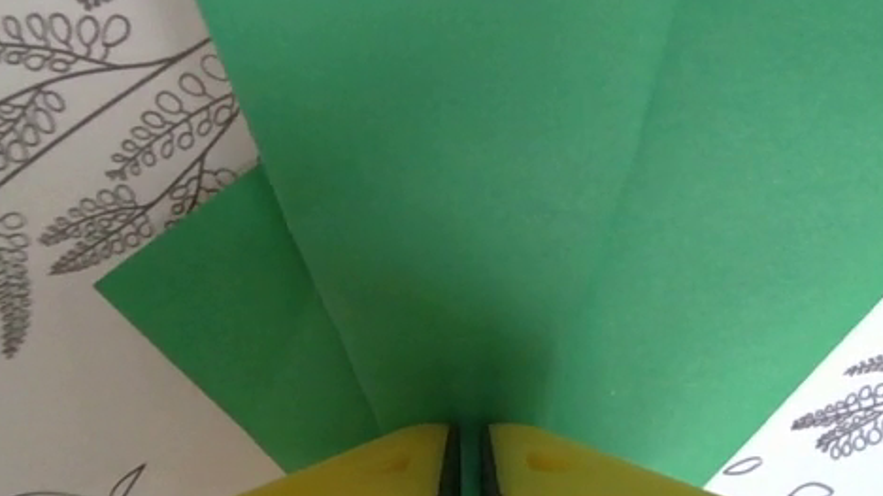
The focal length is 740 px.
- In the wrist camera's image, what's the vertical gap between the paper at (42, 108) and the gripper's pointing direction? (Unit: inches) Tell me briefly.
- Target offset 1.8 in up.
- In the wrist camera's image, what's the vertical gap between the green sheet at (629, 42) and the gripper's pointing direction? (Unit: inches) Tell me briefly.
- Target offset 2.0 in up.
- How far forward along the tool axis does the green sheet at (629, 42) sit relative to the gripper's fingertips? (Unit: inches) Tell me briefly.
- It's 0.4 in.
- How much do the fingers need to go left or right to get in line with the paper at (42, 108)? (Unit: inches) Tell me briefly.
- That's 1.8 in to the left.
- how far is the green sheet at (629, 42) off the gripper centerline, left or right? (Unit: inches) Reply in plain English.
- 0.7 in to the right to line up with the green sheet at (629, 42).
